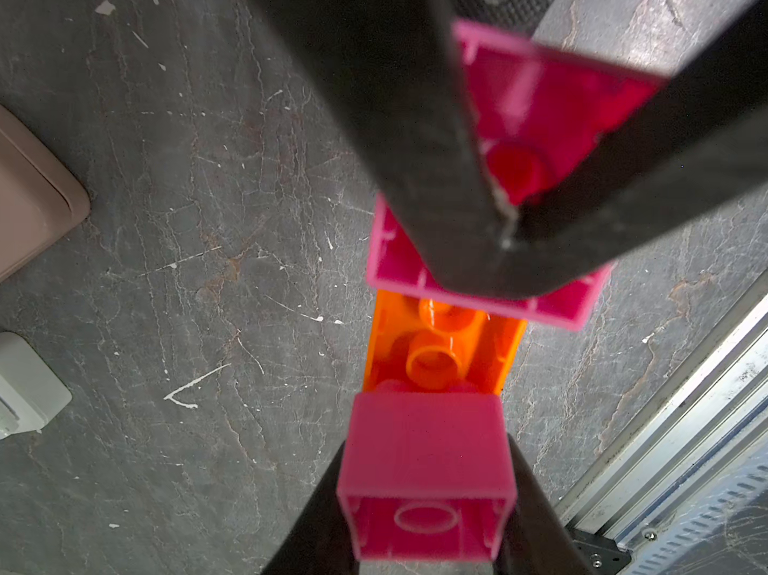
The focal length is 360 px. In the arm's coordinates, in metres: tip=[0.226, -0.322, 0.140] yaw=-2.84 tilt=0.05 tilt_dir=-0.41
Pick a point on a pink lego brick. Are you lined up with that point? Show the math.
Pink lego brick: pixel (425, 480)
Going straight down, the gripper lands at: (426, 461)
Offset right in the picture ≈ 0.000 m
Offset up in the picture ≈ 0.027 m, after correcting for the viewing angle (in raw pixels, the point is below the landing spot)
Picture right, in the arm's axes = (cos(yaw), sin(yaw)) = (cos(-2.84), sin(-2.84)) = (-0.955, -0.297)
Picture up, in the arm's axes = (-sin(yaw), cos(yaw)) = (0.297, -0.955)
Move = offset right × picture right + offset up × picture up = 0.000 × (-0.955, -0.297) + 0.027 × (0.297, -0.955) = (0.008, -0.026) m
New position = tip + move = (0.226, -0.322) + (0.008, -0.026) = (0.234, -0.348) m
Length of the move = √(0.008² + (-0.026)²) = 0.027 m
Lined up (within 0.02 m)? 0.027 ≥ 0.02, so no
